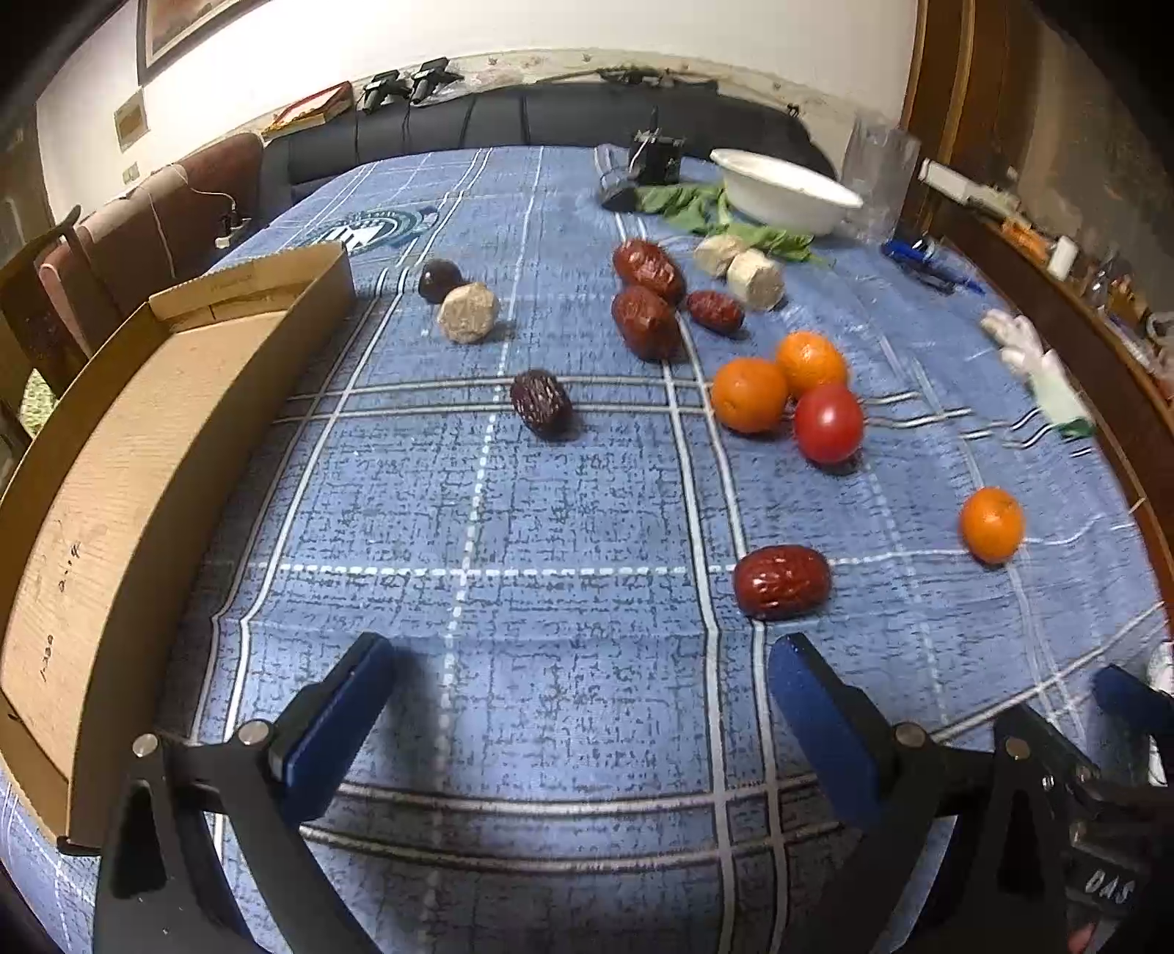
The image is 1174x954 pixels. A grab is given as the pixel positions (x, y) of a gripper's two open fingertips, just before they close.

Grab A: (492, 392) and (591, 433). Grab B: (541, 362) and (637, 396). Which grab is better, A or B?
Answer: A

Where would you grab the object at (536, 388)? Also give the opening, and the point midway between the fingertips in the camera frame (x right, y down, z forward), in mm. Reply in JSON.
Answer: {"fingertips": [[492, 433], [584, 391]], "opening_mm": 39, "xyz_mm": [-14, -34, 161]}

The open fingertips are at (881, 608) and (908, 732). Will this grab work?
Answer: No

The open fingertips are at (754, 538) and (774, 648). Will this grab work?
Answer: Yes

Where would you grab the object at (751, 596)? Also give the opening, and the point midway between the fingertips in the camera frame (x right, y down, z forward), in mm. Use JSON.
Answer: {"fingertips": [[766, 531], [789, 656]], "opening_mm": 41, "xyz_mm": [58, 25, 122]}

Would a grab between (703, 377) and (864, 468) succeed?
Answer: Yes

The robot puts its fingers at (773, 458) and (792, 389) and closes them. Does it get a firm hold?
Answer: No

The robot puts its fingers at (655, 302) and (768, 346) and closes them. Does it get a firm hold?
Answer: No

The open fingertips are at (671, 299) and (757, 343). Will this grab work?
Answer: No

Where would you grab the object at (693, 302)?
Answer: [[704, 343], [748, 314]]

